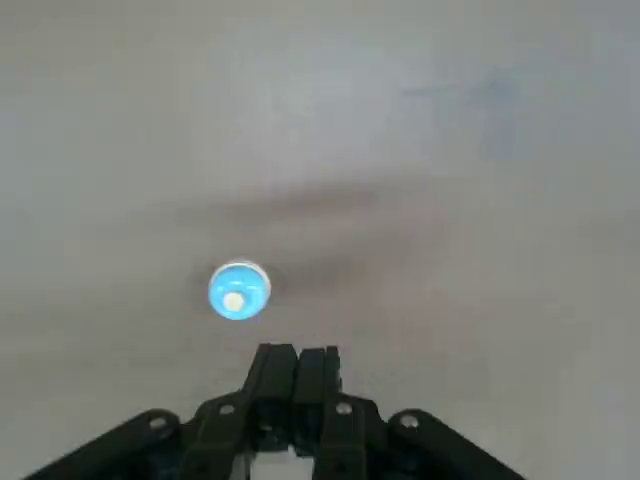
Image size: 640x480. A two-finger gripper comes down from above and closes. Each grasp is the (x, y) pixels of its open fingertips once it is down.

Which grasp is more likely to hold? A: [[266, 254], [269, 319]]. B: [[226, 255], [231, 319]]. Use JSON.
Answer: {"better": "B", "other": "slips"}

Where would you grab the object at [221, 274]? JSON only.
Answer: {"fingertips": [[204, 271], [275, 303]]}

